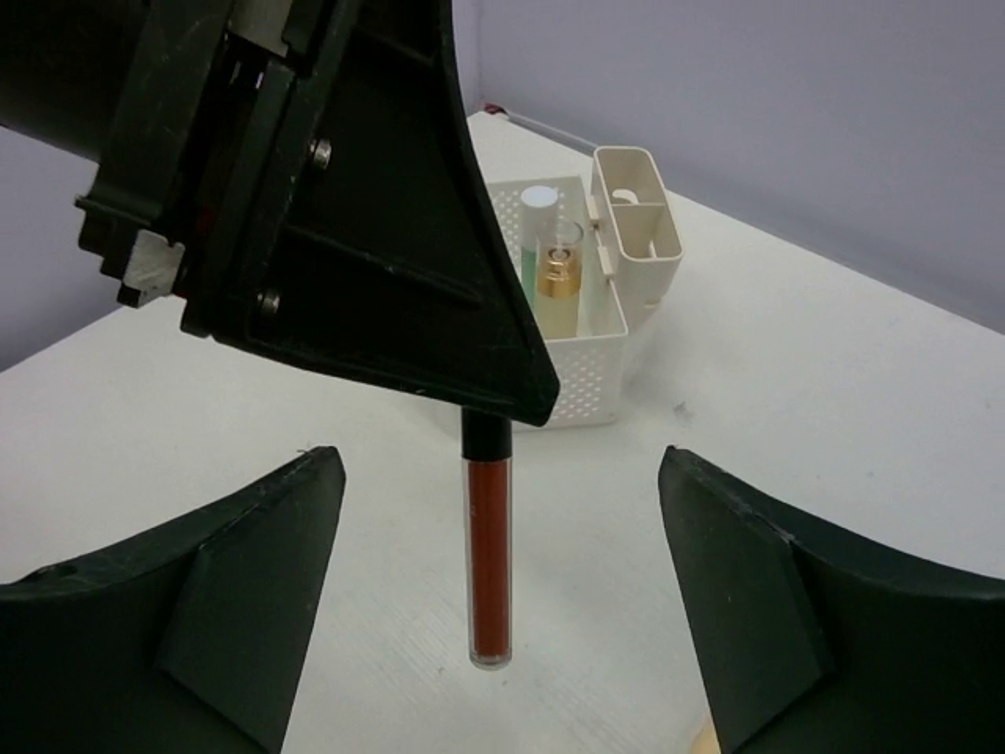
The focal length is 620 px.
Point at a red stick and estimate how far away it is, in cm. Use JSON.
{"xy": [489, 558], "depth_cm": 17.2}
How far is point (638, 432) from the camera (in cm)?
48.2
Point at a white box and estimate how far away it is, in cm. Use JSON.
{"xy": [581, 377], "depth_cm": 44.3}
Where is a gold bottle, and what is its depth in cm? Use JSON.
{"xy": [556, 270], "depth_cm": 47.0}
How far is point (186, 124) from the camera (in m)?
0.10
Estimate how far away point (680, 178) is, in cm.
73.6
